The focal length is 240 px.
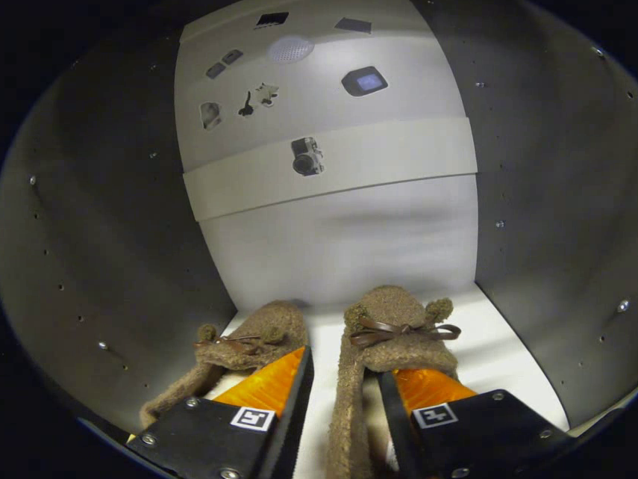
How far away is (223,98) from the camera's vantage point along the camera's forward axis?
23.8 cm

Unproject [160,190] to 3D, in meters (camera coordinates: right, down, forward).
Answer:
(-0.186, -0.065, 0.236)

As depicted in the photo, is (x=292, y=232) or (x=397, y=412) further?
(x=292, y=232)

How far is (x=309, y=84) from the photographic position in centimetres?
22.2

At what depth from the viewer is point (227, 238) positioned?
297 millimetres

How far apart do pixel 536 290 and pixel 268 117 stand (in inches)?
12.91

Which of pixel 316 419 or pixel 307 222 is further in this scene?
pixel 307 222

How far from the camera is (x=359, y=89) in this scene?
0.707ft

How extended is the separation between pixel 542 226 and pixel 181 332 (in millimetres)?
360

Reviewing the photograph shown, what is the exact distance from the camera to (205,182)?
0.275 meters

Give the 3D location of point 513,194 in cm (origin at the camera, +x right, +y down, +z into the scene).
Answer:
(16.3, -4.6, 15.7)

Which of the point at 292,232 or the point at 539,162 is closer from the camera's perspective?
the point at 539,162

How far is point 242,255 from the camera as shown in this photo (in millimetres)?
302

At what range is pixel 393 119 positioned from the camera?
0.725 ft

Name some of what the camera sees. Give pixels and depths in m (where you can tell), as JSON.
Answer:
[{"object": "shoe cabinet", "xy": [85, 268]}, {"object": "pale back panel", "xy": [339, 246], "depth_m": 0.277}, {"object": "thin dark brown ribbon bow", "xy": [402, 332]}, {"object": "white cabinet floor", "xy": [504, 357], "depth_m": 0.142}]

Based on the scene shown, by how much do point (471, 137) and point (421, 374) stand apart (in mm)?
259

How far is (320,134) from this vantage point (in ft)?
0.784

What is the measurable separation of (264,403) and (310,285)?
0.740 feet
